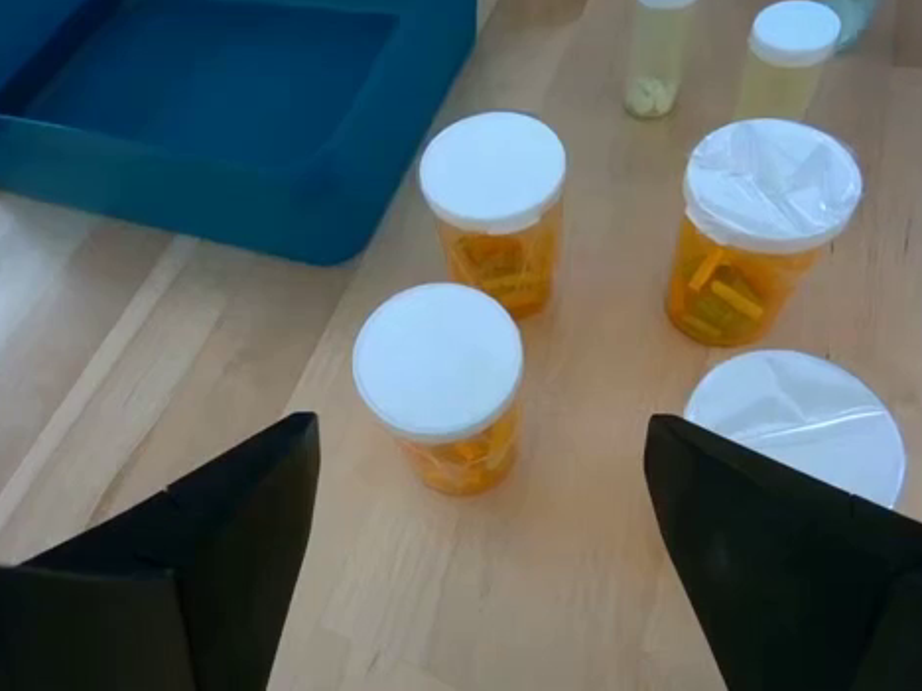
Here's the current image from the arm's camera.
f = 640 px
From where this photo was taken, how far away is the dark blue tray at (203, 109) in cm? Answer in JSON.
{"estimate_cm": 34}
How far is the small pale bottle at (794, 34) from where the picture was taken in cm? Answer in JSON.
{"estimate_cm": 22}
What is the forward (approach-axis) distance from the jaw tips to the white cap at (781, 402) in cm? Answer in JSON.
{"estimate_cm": 4}
